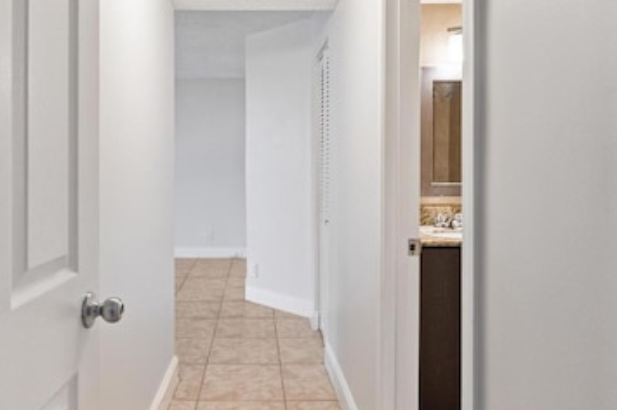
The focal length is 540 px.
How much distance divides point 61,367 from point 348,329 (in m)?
2.02

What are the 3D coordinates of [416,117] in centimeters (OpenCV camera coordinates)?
(38, -32, 196)

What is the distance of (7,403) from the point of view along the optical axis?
27.7 inches

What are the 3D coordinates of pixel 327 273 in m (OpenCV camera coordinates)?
(0.11, 0.45, 3.64)

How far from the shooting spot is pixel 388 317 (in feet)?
6.56

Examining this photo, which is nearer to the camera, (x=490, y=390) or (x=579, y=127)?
(x=579, y=127)

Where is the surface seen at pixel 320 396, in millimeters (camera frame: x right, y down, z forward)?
(52, 1036, 3030)

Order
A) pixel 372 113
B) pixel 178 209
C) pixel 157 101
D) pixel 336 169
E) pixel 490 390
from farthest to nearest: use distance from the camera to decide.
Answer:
pixel 178 209 → pixel 336 169 → pixel 157 101 → pixel 372 113 → pixel 490 390

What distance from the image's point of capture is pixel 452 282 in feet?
8.42

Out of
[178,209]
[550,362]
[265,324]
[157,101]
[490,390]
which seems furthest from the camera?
[178,209]

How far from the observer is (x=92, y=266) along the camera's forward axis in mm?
1040

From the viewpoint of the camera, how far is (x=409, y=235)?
6.45 feet

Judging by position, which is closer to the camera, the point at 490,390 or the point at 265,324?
the point at 490,390

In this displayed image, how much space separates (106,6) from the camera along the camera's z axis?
1632mm

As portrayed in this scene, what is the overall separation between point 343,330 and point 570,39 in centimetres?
233

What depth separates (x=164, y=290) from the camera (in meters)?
2.74

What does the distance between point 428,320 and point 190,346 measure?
74.5 inches

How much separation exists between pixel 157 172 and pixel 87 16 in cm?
165

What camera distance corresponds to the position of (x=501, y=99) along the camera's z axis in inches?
39.8

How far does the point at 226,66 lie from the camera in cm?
630

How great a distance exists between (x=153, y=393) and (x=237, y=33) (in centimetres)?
339

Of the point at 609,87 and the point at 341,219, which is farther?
the point at 341,219

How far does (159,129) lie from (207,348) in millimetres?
1770
